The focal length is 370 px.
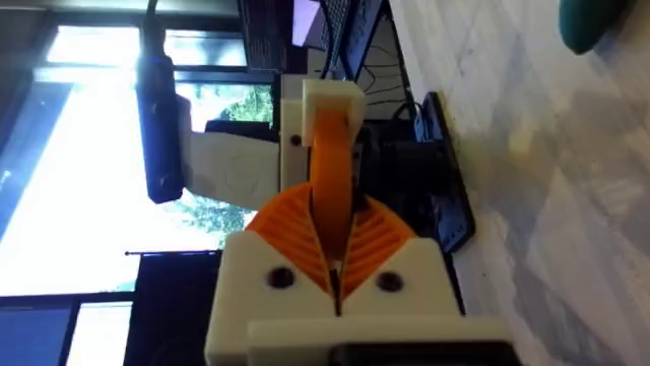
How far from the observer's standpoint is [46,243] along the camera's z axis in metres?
2.16

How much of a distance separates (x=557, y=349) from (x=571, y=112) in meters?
0.17

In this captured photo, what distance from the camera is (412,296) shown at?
0.13 meters

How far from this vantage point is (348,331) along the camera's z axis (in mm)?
109

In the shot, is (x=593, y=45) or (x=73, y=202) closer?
(x=593, y=45)

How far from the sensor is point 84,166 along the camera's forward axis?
8.030 feet

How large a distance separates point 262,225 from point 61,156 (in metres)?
2.88

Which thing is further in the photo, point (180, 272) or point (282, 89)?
point (282, 89)

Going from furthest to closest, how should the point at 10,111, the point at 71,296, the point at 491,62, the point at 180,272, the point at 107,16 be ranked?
the point at 107,16 → the point at 10,111 → the point at 71,296 → the point at 180,272 → the point at 491,62

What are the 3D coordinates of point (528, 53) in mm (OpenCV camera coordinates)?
(160, -100, 298)

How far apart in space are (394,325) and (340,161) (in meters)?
0.09

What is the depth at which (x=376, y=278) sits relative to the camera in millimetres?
143

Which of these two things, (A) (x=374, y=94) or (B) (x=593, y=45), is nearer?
(B) (x=593, y=45)

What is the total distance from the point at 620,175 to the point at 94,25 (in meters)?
3.61

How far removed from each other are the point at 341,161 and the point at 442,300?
81 millimetres

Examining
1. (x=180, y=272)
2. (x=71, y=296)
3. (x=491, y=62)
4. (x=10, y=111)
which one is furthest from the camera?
(x=10, y=111)

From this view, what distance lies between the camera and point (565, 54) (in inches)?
10.18

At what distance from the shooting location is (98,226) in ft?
7.42

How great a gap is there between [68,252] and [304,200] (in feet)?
8.24

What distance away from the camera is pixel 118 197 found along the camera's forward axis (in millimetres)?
2377

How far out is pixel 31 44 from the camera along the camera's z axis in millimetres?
2809

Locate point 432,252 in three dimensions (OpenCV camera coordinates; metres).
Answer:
(0.043, 0.032, 0.155)

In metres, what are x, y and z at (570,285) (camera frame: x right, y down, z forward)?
(0.166, 0.074, 0.255)
